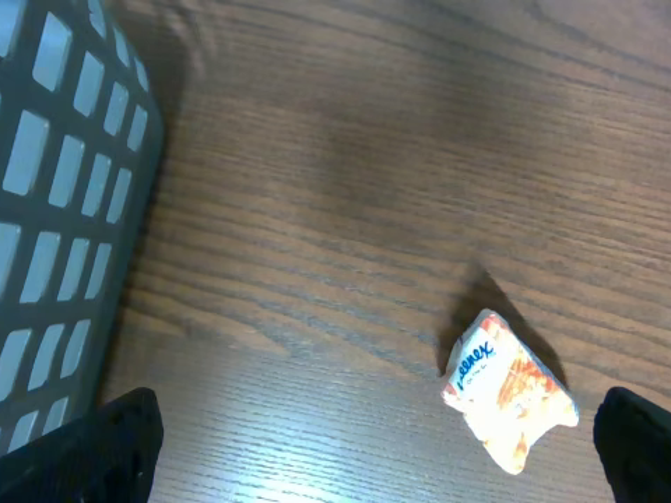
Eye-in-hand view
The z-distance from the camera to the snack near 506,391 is 20.8 cm.
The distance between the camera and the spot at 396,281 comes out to 25.8 cm.
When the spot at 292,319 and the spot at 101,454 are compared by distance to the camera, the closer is the spot at 101,454.
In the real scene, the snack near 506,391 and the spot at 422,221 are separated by 10.4 cm, point to point.
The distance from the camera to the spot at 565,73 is 26.4 cm.
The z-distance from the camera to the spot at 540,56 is 26.6 cm.
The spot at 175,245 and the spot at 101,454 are 20.0 cm apart.
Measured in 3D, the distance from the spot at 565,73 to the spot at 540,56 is 1.8 cm.
